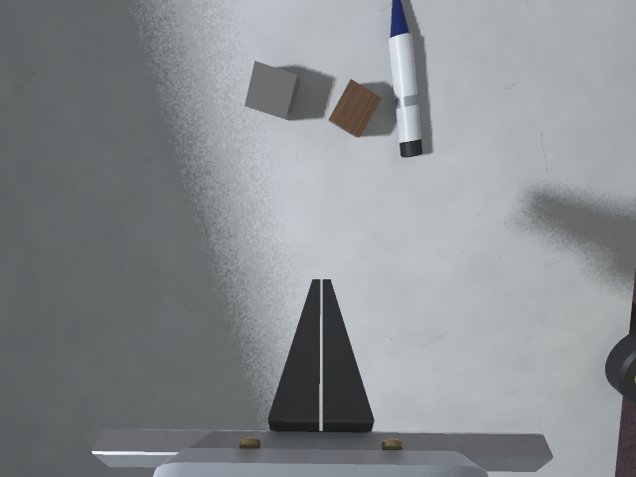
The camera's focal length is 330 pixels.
<question>What's the distance to the marker at (404, 82) from the camera position, in inches? Leave out the unit.</question>
<answer>10</answer>
<question>How far off is the block at (272, 90) from whoever took this picture, in inches? Leave out the unit.</question>
<answer>10</answer>
<question>The spot at (572, 259) is it farther from camera than the spot at (29, 387)? (yes/no)</question>
<answer>No.</answer>
<question>please estimate depth for the spot at (186, 246)
Report lengths in inches. Leave out the unit.</question>
<answer>13</answer>
